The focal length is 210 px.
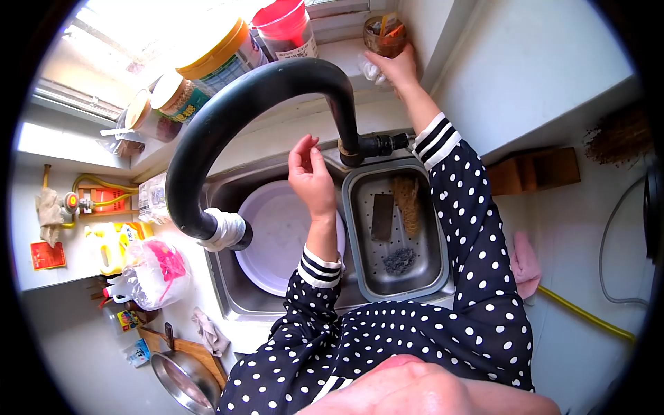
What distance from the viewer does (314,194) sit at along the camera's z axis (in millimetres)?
304

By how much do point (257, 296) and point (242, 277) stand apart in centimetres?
7.6

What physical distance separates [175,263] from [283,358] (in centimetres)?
40.2

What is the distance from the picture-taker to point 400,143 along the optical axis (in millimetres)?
360

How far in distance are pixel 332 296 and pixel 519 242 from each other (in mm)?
452

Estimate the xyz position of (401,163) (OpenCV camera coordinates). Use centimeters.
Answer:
(15.0, -11.1, 46.8)

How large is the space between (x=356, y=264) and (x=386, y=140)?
27.5 centimetres

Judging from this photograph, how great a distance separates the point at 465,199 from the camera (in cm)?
22.5

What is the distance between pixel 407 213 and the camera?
50.3 centimetres

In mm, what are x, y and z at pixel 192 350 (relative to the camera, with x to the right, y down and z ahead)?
(-459, 444, 450)

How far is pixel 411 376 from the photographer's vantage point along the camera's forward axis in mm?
66

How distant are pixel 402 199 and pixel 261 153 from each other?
14.31 inches

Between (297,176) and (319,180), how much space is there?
3.4 centimetres

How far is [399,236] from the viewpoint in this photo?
0.551 m

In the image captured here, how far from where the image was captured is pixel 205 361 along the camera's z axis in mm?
442

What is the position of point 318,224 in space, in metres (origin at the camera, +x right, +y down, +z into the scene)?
(-0.027, 0.020, 0.322)

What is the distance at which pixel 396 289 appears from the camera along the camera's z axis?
0.535 m

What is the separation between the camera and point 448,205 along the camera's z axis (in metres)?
0.251
